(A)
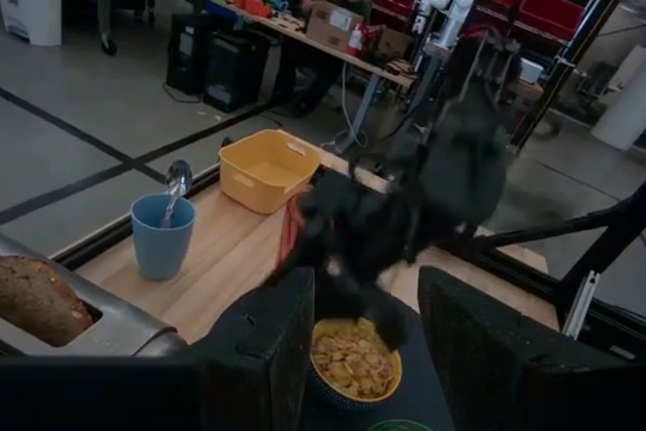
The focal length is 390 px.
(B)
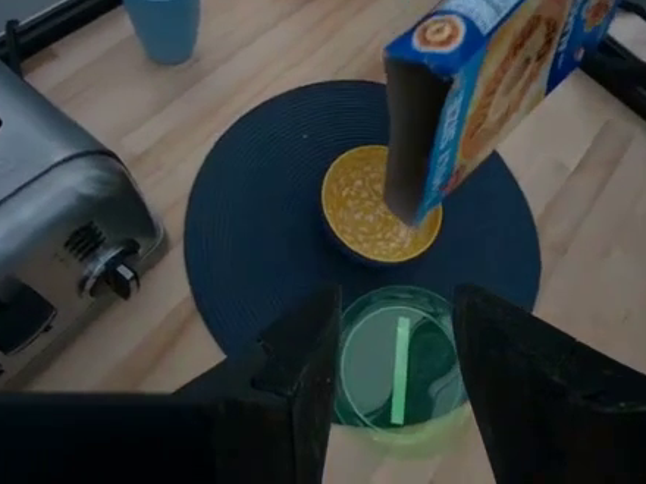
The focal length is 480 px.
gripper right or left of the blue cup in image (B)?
Right
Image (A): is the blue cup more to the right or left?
Left
